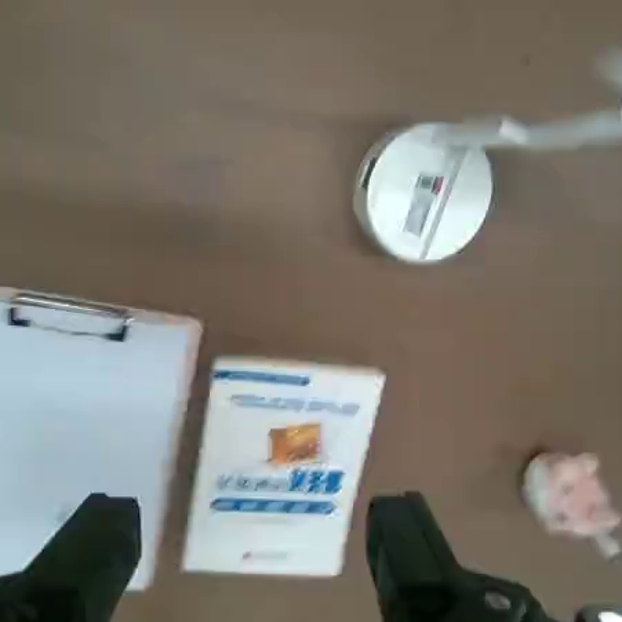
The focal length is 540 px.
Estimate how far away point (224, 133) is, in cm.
43.9
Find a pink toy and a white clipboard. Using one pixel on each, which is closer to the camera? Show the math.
Pink toy: at (567, 497), depth ≈ 57.6 cm
White clipboard: at (53, 399), depth ≈ 47.5 cm
Compare the depths: 47.5 < 57.6
Closer: white clipboard
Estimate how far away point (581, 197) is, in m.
0.534
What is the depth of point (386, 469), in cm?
59.2
